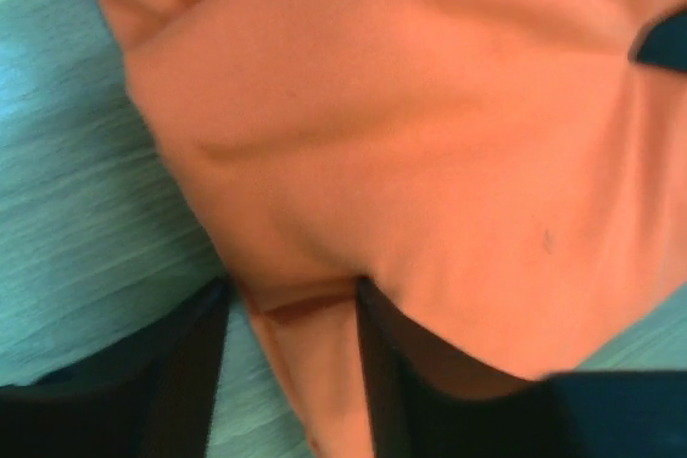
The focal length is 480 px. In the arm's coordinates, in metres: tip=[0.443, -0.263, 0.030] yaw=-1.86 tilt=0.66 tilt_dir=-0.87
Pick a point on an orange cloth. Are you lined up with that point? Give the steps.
Orange cloth: at (415, 110)
Where the gripper would land if it went straight down: (288, 286)
Offset right in the image ≈ 0.037 m
Offset up in the image ≈ 0.053 m
Image right, in the arm's axes = (cos(yaw), sin(yaw)) = (cos(-1.86), sin(-1.86)) = (-0.285, -0.958)
Image up, in the arm's axes = (-sin(yaw), cos(yaw)) = (0.958, -0.285)
Move = offset right * image right + offset up * image up = 0.037 * (-0.285, -0.958) + 0.053 * (0.958, -0.285) = (0.040, -0.051) m
Target = tip + move = (0.443, -0.263) + (0.040, -0.051) = (0.483, -0.314) m
Distance to move = sqrt(0.040^2 + (-0.051)^2) = 0.065 m
Lined up (within 0.02 m)? 0.065 >= 0.02, so no
